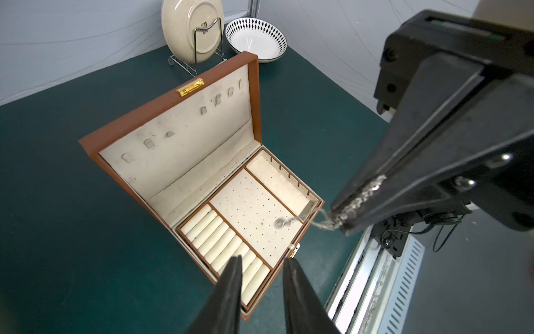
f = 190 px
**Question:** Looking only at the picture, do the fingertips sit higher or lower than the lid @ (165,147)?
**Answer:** The fingertips are lower in the picture.

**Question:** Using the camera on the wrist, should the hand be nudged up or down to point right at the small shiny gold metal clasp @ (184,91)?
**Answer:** In this camera frame, the fingers aim at the small shiny gold metal clasp @ (184,91) once they move up.

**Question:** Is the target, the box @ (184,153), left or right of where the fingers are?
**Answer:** Compared with the jaws, the box is off to the left.

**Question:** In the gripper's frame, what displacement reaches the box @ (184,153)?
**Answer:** The hand-frame displacement from the fingertips to the box @ (184,153) is 116 mm to the left, 25 mm down and 186 mm forward.

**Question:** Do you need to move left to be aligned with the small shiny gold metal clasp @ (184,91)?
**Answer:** Yes

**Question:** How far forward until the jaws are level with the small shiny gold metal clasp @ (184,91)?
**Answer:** Counting only the direction the gripper points, the small shiny gold metal clasp @ (184,91) is ahead of the jaw tips by 157 mm.

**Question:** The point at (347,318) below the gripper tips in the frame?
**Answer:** Yes.

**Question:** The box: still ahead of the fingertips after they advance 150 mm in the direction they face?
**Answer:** Yes

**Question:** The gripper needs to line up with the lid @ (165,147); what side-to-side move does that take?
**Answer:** For the fingers to line up with the lid @ (165,147), the hand should shift 127 mm to the left.

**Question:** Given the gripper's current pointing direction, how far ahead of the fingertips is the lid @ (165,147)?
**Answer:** The fingertips would come level with the lid @ (165,147) after a forward move of 161 mm.

